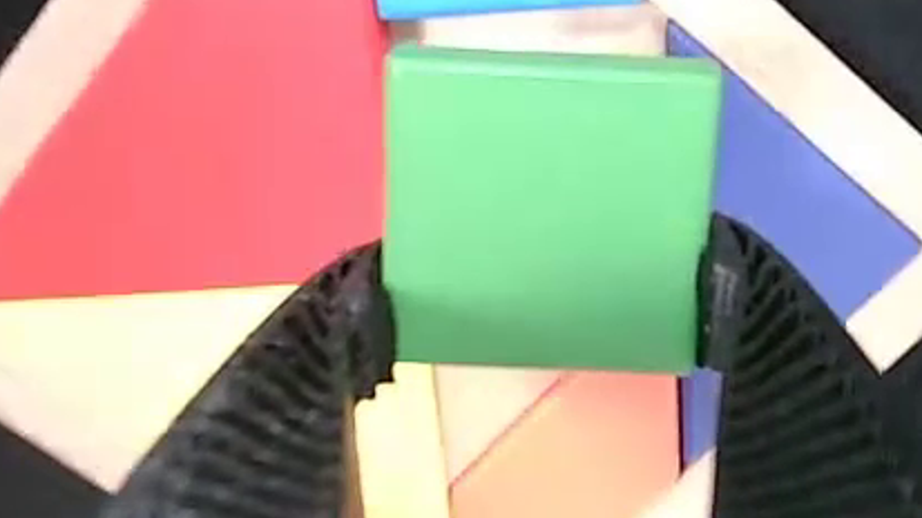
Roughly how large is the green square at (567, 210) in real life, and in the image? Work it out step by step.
Actual size ~ 3.9 cm
Edge pixels: (387, 202), (708, 217)
Size in pixels = sqrt((708 - 387)**2 + (217 - 202)**2) = 321 px
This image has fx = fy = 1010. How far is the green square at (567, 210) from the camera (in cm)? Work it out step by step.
Distance = focal length * actual size / size in pixels = 1010 * 3.9 / 321 = 12.3 cm
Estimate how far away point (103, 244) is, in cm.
14.5
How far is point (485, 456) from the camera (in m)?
0.161
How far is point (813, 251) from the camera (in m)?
0.151
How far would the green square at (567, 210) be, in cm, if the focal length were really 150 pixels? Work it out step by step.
Distance = focal length * actual size / size in pixels = 150 * 3.9 / 321 = 1.8 cm
